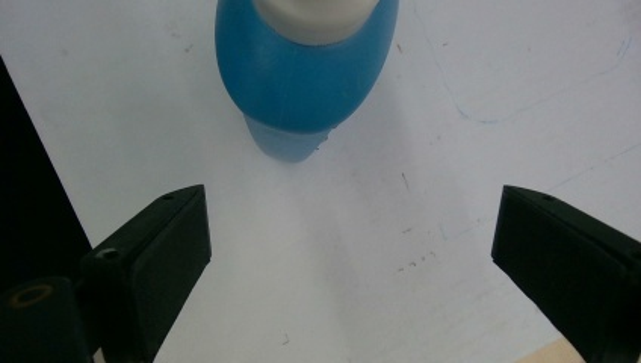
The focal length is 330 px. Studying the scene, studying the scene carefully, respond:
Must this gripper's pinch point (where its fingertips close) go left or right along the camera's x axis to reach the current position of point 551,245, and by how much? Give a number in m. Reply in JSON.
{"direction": "right", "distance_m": 0.046}

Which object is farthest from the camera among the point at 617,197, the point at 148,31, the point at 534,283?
the point at 617,197

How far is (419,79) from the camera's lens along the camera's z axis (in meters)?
0.264

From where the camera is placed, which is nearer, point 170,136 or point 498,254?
point 498,254

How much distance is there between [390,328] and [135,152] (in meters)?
0.242

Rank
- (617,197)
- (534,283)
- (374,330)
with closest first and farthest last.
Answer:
(534,283) → (374,330) → (617,197)

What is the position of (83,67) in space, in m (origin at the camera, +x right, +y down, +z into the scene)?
(-0.172, -0.083, 0.237)

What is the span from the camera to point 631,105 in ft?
0.941

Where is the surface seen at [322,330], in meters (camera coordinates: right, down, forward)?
(0.002, 0.119, 0.261)

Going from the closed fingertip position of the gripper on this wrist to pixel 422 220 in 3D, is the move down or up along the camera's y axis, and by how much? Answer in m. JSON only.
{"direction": "down", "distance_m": 0.025}

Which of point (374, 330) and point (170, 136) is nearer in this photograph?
point (170, 136)

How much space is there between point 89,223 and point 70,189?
2.8cm

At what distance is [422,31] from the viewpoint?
264mm

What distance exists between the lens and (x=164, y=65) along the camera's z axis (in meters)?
0.243

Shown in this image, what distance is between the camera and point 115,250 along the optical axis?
6.4 cm

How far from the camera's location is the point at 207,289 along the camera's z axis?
25.0cm

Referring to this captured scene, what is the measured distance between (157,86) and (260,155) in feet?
0.297

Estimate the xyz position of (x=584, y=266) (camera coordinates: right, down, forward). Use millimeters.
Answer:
(56, 18, 69)

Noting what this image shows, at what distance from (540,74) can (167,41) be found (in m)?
0.302

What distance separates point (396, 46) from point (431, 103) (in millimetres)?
54

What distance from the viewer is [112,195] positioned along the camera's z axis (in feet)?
0.791

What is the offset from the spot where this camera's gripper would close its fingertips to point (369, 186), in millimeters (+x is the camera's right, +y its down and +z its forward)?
(31, -2, 150)

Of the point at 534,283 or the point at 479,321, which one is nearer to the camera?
the point at 534,283

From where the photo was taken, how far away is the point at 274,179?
0.254 meters

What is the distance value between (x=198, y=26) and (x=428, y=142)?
199 millimetres

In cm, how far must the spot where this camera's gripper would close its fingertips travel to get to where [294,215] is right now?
14.8

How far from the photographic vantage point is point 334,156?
10.17 inches
